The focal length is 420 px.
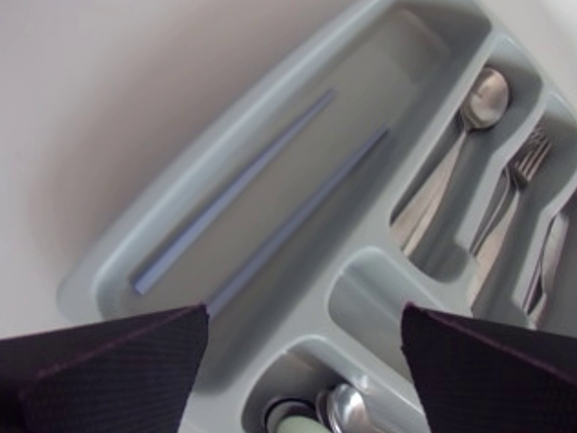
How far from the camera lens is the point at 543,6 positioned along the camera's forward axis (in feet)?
1.57

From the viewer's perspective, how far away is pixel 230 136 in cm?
19.0

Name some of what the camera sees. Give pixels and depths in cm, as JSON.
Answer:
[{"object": "grey plastic drawer tray", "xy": [386, 61], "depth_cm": 29.9}]

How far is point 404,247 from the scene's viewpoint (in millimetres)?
255

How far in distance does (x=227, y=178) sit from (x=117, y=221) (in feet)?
0.24

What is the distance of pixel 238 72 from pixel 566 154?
0.919 feet

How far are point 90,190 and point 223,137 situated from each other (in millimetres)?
80

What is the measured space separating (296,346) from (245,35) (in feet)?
0.66

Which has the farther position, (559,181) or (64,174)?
(559,181)

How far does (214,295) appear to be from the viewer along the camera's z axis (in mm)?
208

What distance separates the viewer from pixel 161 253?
0.20m

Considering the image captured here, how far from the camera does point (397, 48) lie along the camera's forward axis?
30.8 centimetres

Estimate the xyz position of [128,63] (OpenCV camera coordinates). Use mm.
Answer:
(-98, -92, 228)

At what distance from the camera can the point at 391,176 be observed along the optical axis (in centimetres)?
21.1

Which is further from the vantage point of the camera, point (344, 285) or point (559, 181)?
point (559, 181)

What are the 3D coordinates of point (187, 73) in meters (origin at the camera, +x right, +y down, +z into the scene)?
(-0.063, -0.087, 0.240)

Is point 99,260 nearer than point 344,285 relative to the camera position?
Yes

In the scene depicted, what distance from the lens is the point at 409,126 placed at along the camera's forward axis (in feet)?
0.84
